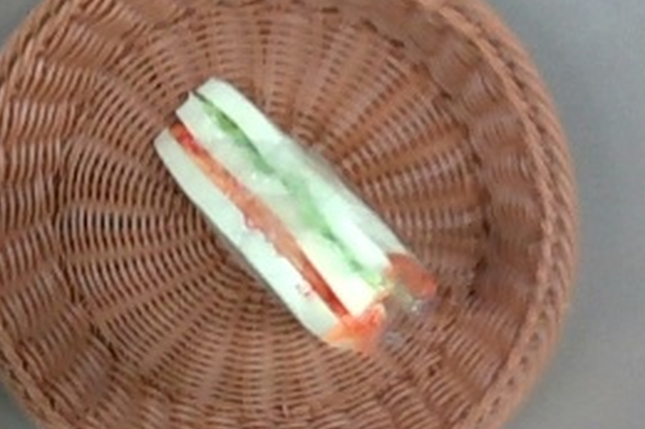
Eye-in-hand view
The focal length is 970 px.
Prompt: Would someone be mistaken to describe the basket at <63, 348> as bigger than the sandwich?
Response: No

Prompt: Sliding the basket at <63, 348> straight sideways out of the frame, which way is the longer trip, right or left?
Response: Right

Prompt: Scanned at equal distance, which of the sandwich or the basket at <63, 348> would fill fewer pixels of a time-of-flight sensor's image?
Response: The sandwich

